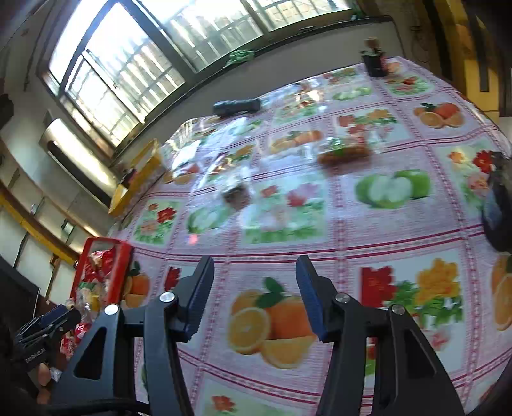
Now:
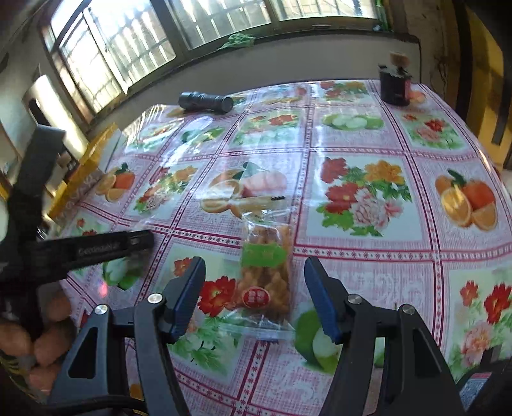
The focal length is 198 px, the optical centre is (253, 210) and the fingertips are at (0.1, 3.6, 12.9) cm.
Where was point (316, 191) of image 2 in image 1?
[340, 132]
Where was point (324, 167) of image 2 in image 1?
[341, 120]
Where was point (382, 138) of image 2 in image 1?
[374, 97]
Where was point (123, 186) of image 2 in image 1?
[190, 171]
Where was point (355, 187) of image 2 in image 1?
[363, 125]
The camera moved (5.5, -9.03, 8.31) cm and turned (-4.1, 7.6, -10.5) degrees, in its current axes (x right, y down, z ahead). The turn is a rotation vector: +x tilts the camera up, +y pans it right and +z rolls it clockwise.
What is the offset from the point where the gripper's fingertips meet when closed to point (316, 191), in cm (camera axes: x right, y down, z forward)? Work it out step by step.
Match in image 1: (340, 132)
Lens distortion: too large to triangulate
Depth by eye ≈ 17.0 cm
Right of the camera ≈ 5.6 cm
Down from the camera ≈ -1.7 cm
From the fingertips = (right, down, depth) − fingertips = (5.6, -1.7, 17.0) − (0.1, 3.6, 12.9) = (5.5, -5.3, 4.1) cm
Would the fingertips close on that exact spot? no
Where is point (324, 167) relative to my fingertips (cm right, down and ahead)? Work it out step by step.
Match in image 1: (341, 120)
Lens distortion: too large to triangulate
Depth by eye ≈ 18.4 cm
Right of the camera ≈ 7.0 cm
Down from the camera ≈ -4.3 cm
From the fingertips = (right, down, depth) − fingertips = (7.0, -4.3, 18.4) − (0.1, 3.6, 12.9) = (6.9, -7.9, 5.5) cm
Would the fingertips close on that exact spot? no
